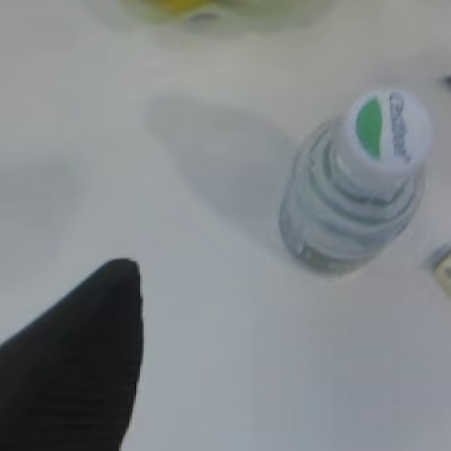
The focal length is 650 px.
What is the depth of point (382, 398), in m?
0.356
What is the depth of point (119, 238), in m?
0.368
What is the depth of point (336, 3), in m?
0.431
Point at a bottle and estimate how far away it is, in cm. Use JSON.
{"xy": [352, 198], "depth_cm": 25.1}
